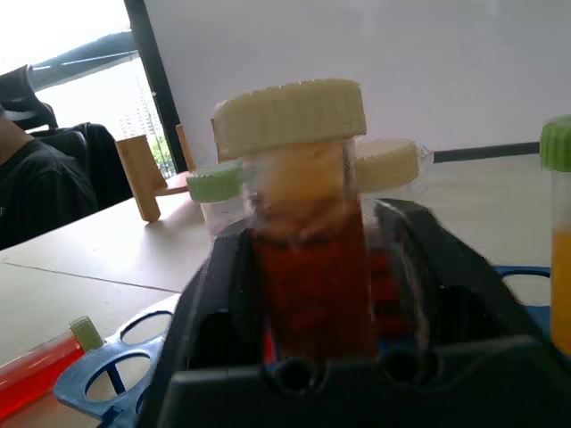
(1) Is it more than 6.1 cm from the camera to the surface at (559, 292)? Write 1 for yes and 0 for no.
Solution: 1
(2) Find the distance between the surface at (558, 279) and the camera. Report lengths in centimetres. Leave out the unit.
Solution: 10.7
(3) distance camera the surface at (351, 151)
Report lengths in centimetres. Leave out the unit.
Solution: 8.0
